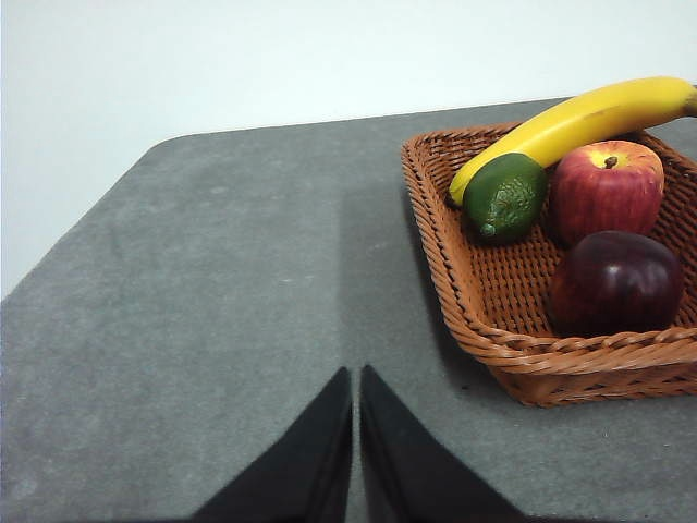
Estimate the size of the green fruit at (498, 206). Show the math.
Actual size ≈ 7.2 cm
Edge pixels: (478, 239), (529, 158)
Size in the image = √((529 - 478)² + (239 - 158)²) = 96 px
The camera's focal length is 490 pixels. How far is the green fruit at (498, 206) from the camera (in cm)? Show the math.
Depth = focal length · actual size / size in the image = 490 · 7.2 / 96 = 36.8 cm
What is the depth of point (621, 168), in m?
0.312
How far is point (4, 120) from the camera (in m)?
0.683
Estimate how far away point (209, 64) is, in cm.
66.0
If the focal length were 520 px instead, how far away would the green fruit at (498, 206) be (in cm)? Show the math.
Depth = focal length · actual size / size in the image = 520 · 7.2 / 96 = 39.0 cm
